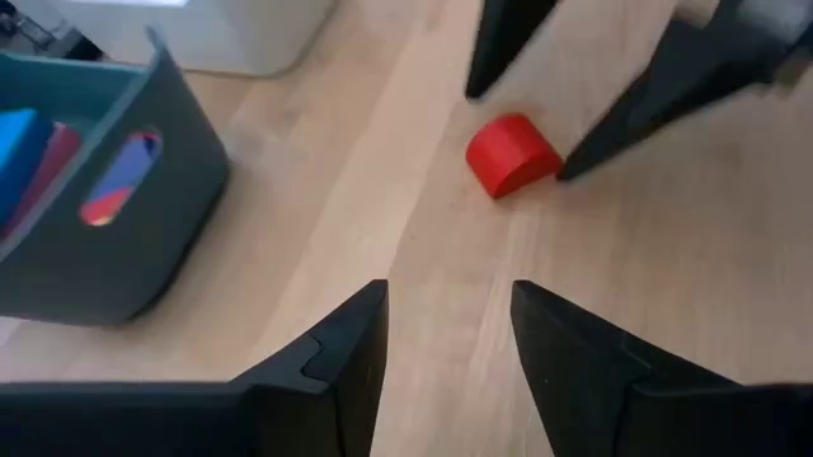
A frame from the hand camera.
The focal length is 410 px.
how much further does the gripper need to advance to be level with the small red block located at <512, 158>
(A) 92 millimeters (B) 158 millimeters (C) 272 millimeters (D) 53 millimeters
(A)
What's the gripper-frame vertical offset between the gripper's line and the small red block located at <512, 158>?
(A) down: 24 millimeters (B) up: 24 millimeters
(B)
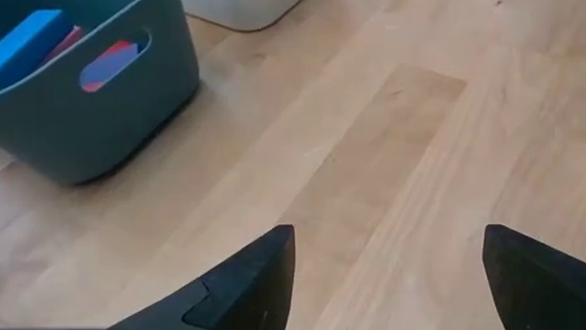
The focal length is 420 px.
how much further does the gripper need to advance to be level with the teal tray located at <74, 132>
(A) 203 millimeters (B) 64 millimeters (C) 114 millimeters
(C)
What's the gripper-frame vertical offset between the gripper's line and the blue block located at <13, 57>?
(A) down: 37 millimeters (B) up: 37 millimeters
(B)
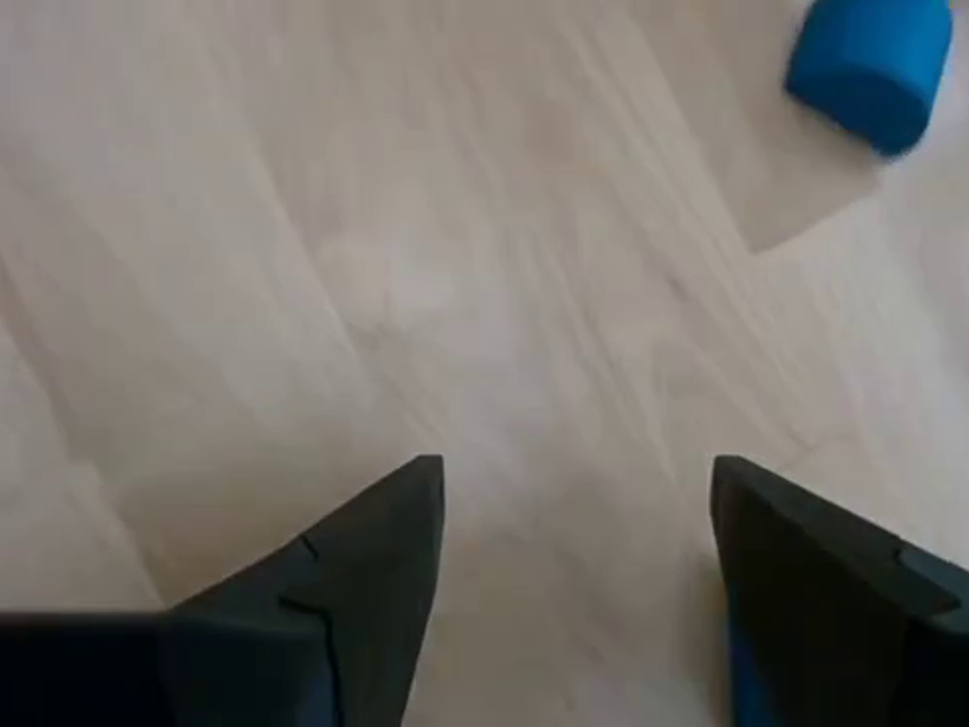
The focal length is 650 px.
how much further does the gripper need to advance to be level with the blue cylinder located at <869, 57>
(A) 105 millimeters (B) 73 millimeters (C) 51 millimeters
(B)
What's the gripper-frame vertical offset between the gripper's line and the blue cylinder located at <869, 57>?
(A) up: 71 millimeters (B) down: 71 millimeters
(A)
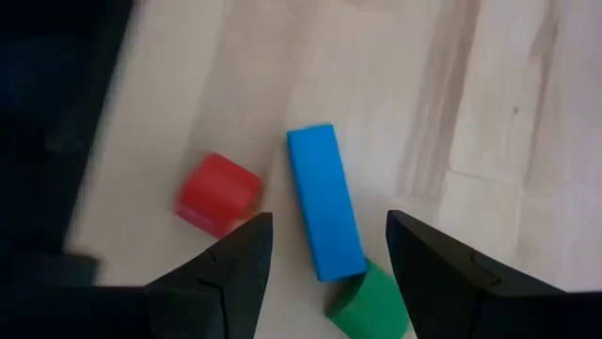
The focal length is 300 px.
how much further does the gripper need to advance to be level with the red block located at <220, 191>
(A) 17 millimeters (B) 29 millimeters
(B)
What's the gripper-frame vertical offset between the gripper's line and the blue block located at <337, 253>?
(A) down: 31 millimeters (B) up: 31 millimeters
(A)
